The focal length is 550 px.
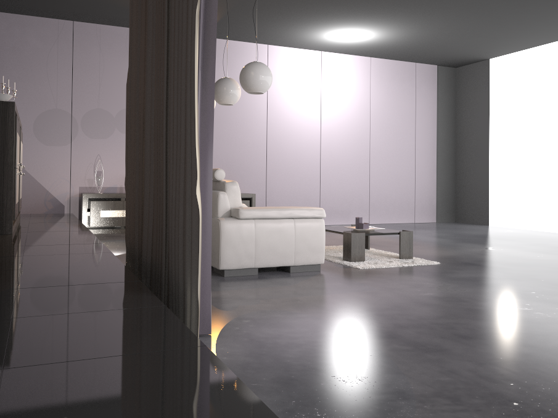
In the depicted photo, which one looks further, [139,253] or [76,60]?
[76,60]

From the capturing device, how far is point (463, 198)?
10383 mm

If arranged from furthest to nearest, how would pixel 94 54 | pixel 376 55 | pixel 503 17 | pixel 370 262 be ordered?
1. pixel 376 55
2. pixel 94 54
3. pixel 503 17
4. pixel 370 262

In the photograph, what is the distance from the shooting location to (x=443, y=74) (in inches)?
407

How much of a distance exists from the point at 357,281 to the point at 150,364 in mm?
2981

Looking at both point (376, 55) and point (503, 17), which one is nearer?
point (503, 17)

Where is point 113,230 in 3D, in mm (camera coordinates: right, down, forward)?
(-2289, 295, 7611)

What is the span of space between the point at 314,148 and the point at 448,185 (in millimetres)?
2986

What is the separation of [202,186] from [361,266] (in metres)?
2.57

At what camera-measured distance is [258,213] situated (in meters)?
4.36

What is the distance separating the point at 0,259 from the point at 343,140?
7.12 metres

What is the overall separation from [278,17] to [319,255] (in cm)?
408

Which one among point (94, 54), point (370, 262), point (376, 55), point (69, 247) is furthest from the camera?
point (376, 55)

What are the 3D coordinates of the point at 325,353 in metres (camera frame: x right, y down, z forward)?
(0.21, 0.63, 2.44)

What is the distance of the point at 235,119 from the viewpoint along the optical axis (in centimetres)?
867

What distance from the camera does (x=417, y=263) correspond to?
5016 millimetres

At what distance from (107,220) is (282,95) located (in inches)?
136

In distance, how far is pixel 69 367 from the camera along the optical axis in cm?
134

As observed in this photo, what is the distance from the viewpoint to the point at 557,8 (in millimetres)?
6787

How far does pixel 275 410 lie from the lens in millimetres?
1843

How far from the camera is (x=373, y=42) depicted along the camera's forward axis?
8575 mm

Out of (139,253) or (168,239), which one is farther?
(139,253)

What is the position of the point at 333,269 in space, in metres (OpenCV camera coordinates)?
(0.47, 0.52, 4.75)
